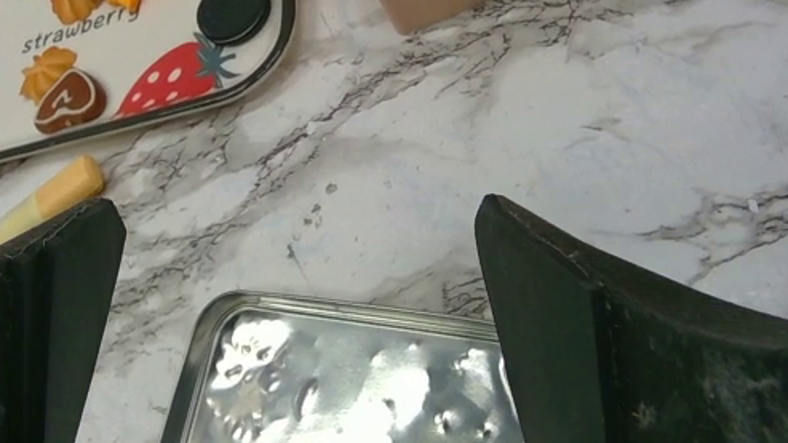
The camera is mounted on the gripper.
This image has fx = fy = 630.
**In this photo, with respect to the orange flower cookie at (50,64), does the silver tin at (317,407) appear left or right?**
right

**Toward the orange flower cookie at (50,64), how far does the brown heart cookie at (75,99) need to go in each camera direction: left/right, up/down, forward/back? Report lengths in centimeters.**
left 2.8, up 2.5, forward 2.8

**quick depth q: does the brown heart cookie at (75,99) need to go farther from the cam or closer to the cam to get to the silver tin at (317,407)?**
closer

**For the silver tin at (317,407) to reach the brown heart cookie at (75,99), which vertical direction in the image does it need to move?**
up

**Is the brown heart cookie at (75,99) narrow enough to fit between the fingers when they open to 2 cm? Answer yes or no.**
No

